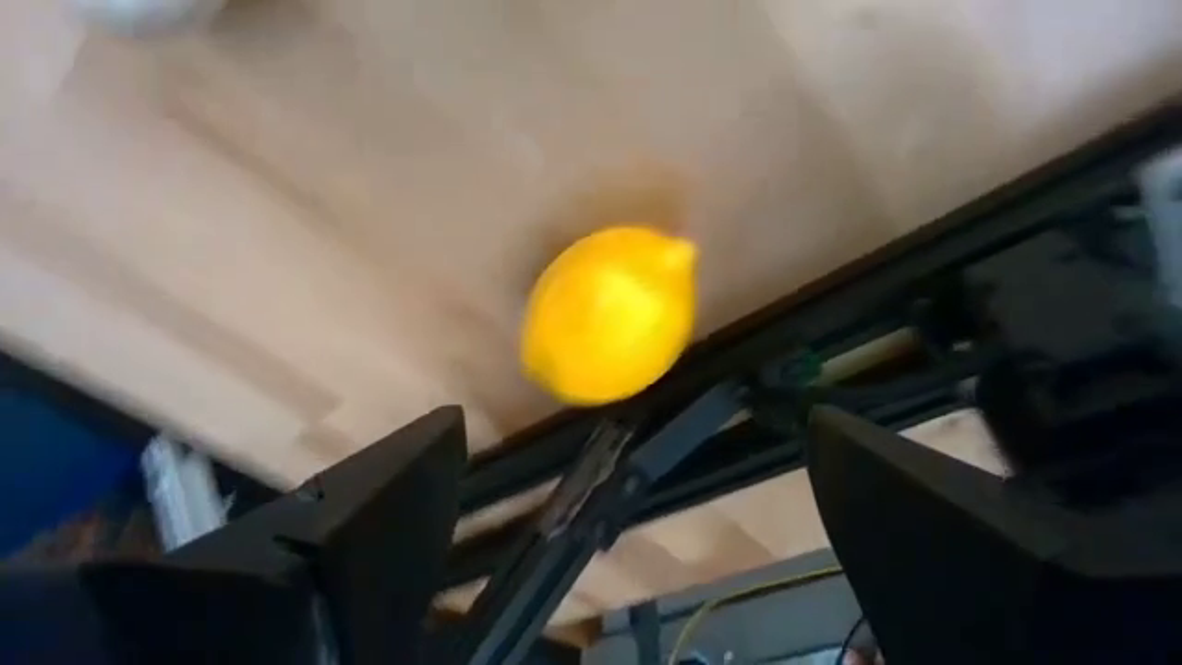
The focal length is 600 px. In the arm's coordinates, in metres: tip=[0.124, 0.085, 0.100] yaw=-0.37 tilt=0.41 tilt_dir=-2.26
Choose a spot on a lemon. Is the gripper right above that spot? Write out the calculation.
Lemon: at (610, 314)
Going straight down, the gripper lands at: (668, 172)
Gap right in the image ~ -0.013 m
Gap up in the image ~ -0.024 m
Image right, in the arm's axes = (cos(yaw), sin(yaw)) = (cos(-0.37), sin(-0.37)) = (0.932, -0.362)
Image up, in the arm's axes = (-sin(yaw), cos(yaw)) = (0.362, 0.932)
Move = gap right * image right + gap up * image up = -0.013 * (0.932, -0.362) + (-0.024) * (0.362, 0.932) = (-0.021, -0.018) m
New position = tip + move = (0.124, 0.085) + (-0.021, -0.018) = (0.103, 0.067) m
Distance to move = sqrt((-0.021)**2 + (-0.018)**2) = 0.028 m
Lined up (within 0.02 m)? 0.028 >= 0.02, so no
